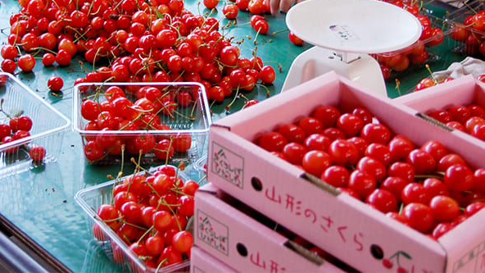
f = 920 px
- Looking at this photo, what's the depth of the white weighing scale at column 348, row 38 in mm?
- 1014mm
